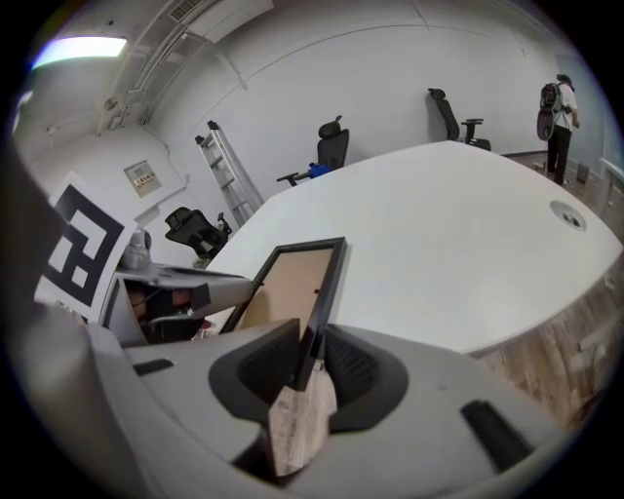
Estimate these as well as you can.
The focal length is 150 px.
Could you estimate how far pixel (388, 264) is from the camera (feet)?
0.5 feet
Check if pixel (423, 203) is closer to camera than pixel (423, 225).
Nope
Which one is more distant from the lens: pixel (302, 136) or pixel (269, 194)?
Pixel (269, 194)
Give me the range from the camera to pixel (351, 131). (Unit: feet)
5.1 feet
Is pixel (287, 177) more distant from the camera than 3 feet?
Yep
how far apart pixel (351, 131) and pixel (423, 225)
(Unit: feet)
6.7 feet
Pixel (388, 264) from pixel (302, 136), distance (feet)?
6.9 feet
